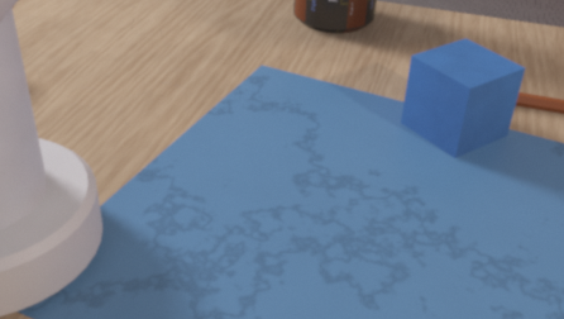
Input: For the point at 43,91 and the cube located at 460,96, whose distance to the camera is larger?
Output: the point at 43,91
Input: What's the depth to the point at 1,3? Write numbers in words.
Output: twenty-eight centimetres
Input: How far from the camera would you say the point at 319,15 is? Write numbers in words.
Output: sixty-one centimetres
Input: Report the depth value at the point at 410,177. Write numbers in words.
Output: forty-four centimetres
